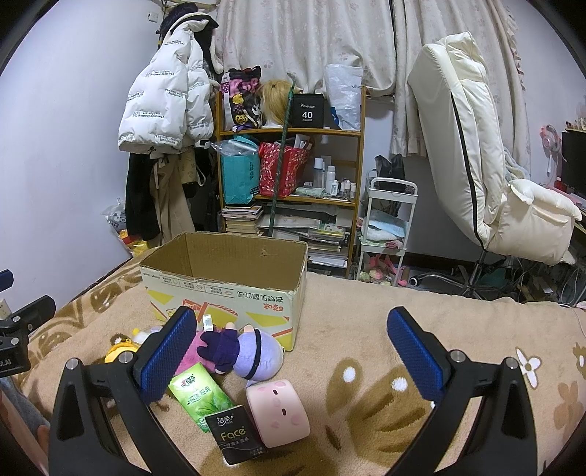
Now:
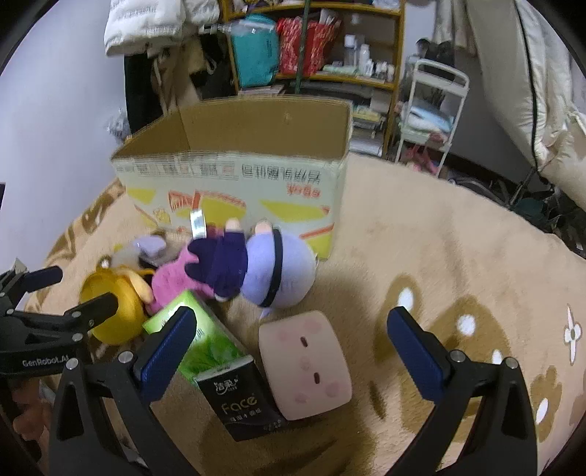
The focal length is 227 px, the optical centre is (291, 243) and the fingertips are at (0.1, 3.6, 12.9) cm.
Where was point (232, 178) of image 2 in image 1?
[231, 297]
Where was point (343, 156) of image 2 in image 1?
[296, 287]
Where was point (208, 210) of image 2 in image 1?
[213, 315]
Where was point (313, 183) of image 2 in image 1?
[279, 303]
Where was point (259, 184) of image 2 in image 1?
[246, 302]
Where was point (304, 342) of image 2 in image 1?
[275, 392]
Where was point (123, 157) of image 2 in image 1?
[152, 268]
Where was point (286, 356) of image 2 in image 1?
[264, 399]
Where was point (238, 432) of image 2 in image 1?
[231, 457]
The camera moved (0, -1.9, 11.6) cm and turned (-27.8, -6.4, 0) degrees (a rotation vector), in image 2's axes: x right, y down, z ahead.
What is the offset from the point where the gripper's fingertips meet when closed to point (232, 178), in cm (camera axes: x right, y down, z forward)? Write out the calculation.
In image 1: (231, 297)
Lens distortion: too large to triangulate
Depth ≈ 16.3 cm
Right of the camera ≈ -4.5 cm
Down from the camera ≈ -4.9 cm
Offset = (right, down, depth) - fingertips = (-4.5, -4.9, 16.3) - (0.1, 3.6, 12.9) = (-4.6, -8.5, 3.4) cm
Between the fingers? no
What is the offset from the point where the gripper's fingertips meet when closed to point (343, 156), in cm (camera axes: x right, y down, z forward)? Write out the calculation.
In image 1: (296, 287)
Lens distortion: too large to triangulate
Depth ≈ 14.4 cm
Right of the camera ≈ 3.6 cm
Down from the camera ≈ -5.9 cm
Offset = (right, down, depth) - fingertips = (3.6, -5.9, 14.4) - (0.1, 3.6, 12.9) = (3.5, -9.5, 1.5) cm
Between the fingers? no
